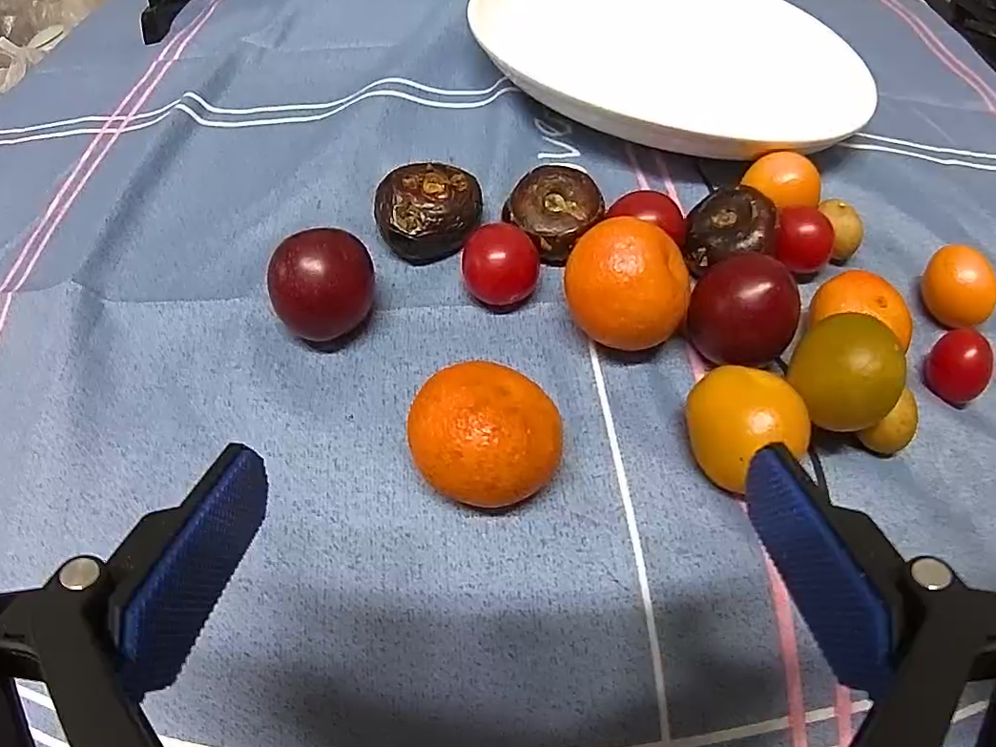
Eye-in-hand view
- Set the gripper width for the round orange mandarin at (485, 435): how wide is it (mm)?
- 43mm.
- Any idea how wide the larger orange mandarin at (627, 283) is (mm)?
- 43mm.
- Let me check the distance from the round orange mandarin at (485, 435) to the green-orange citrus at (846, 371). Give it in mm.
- 108mm.
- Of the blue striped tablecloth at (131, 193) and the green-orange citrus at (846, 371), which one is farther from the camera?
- The blue striped tablecloth.
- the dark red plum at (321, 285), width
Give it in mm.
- 38mm.
